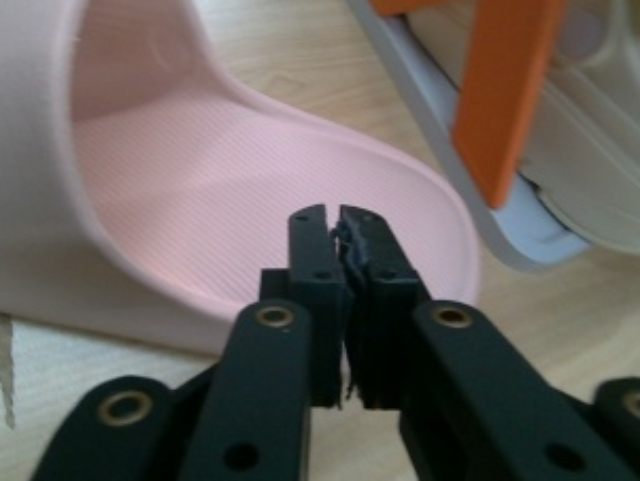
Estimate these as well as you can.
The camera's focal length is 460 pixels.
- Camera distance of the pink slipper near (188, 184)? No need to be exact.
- Depth: 14 centimetres.
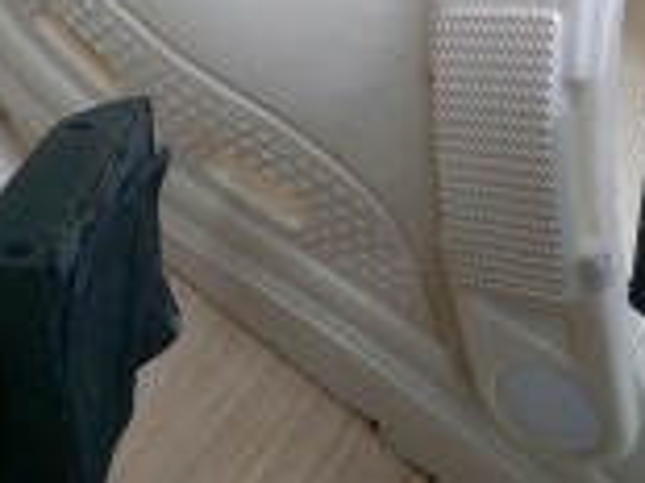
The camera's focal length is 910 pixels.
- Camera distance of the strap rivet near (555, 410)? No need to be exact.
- Depth: 13 centimetres.
